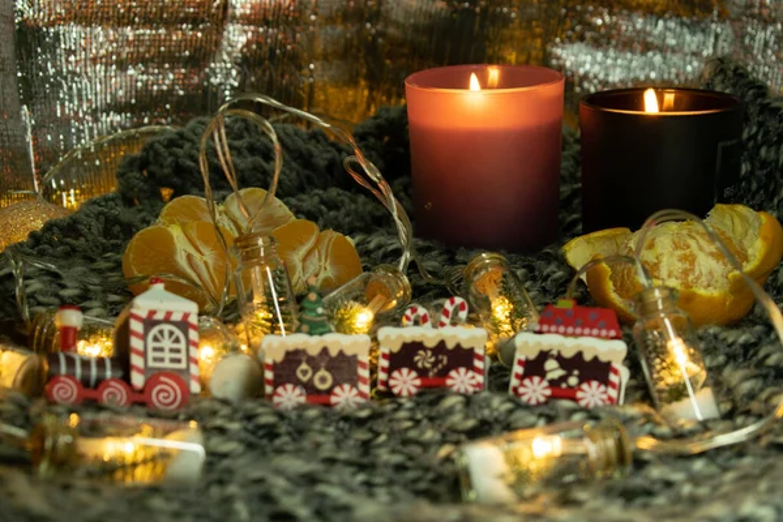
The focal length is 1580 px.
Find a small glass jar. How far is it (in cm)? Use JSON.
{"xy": [542, 460], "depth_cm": 53.4}
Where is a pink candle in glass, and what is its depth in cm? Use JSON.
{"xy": [486, 154], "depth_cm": 71.6}
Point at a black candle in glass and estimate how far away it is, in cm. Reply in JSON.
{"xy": [657, 153], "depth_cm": 68.6}
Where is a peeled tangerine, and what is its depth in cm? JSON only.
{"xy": [209, 259], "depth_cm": 66.7}
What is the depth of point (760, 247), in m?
0.638
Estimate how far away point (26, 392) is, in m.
0.573
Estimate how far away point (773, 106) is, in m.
0.720
